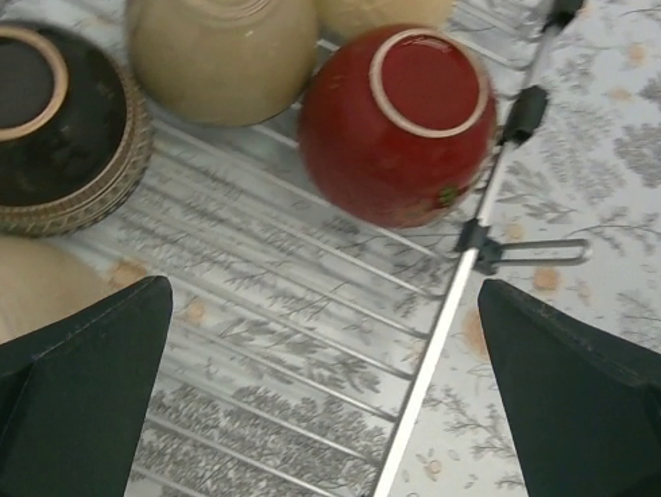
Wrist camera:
Prompt: Does the red bowl at (398, 111) lie to the right of the claw here? True or false?
Response: true

Prompt: In the wrist camera's frame, what's the left/right, up/down and forward/back translation from the beige bowl at (221, 12) to the black bowl at (33, 127)?
Response: 7.5 centimetres to the left, then 6.0 centimetres down, then 2.7 centimetres back

Prompt: Image-space vertical direction needed to move the red bowl at (398, 111) onto the beige bowl at (221, 12): up or down?
Response: up

